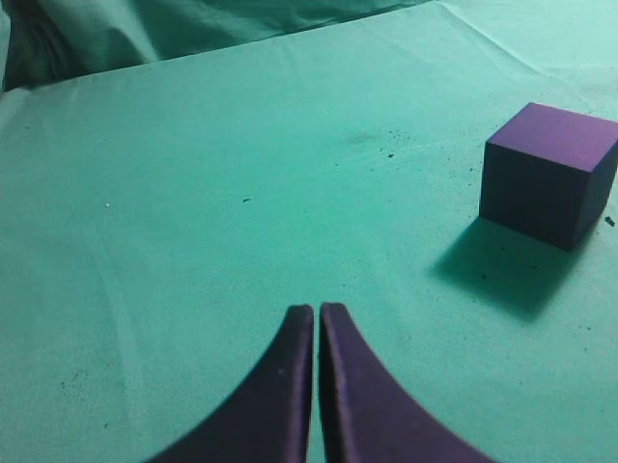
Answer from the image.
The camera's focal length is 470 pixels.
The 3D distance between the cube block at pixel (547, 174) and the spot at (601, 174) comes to 2.8cm.
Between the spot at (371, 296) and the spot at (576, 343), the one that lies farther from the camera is the spot at (371, 296).
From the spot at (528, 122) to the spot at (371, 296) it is 14.5cm.
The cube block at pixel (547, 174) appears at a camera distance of 27.0cm.
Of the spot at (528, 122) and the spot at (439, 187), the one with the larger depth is the spot at (439, 187).
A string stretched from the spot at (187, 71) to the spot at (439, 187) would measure 39.4cm.
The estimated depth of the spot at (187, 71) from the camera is 61.1cm.
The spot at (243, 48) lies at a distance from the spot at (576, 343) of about 54.0cm.
